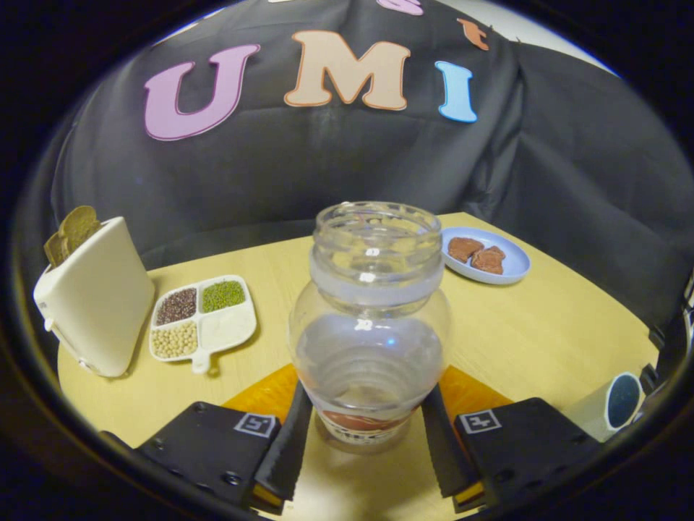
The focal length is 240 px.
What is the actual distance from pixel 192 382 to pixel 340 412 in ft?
0.670

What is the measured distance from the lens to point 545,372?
18.0 centimetres

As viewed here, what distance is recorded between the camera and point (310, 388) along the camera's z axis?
0.269ft

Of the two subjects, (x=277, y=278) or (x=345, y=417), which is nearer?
(x=345, y=417)

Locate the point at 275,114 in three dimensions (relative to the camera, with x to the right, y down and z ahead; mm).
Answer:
(-170, -376, 420)

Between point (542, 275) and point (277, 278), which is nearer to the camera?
point (277, 278)

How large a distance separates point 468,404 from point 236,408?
105 millimetres

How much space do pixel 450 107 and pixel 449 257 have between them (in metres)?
0.599

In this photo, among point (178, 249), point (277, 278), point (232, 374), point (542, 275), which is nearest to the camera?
point (232, 374)

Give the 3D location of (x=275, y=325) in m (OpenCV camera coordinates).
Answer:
(-0.087, 0.089, 0.267)

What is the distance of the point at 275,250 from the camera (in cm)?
41.9

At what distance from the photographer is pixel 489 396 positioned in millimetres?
77

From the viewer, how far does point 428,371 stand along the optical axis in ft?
0.247

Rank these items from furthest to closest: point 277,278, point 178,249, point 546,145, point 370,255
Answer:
point 546,145, point 178,249, point 277,278, point 370,255

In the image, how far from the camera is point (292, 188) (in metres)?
0.536

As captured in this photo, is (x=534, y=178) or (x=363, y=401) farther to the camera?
(x=534, y=178)

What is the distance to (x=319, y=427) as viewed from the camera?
15.2cm

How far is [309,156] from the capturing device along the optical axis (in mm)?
508

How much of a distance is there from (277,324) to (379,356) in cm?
22.4

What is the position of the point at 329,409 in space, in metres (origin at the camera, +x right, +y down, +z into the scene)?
(-0.010, 0.073, 0.082)

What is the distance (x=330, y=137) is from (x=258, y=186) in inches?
8.49

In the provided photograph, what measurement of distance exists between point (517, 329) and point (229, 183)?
63.5 cm

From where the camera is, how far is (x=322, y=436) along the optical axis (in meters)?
0.144
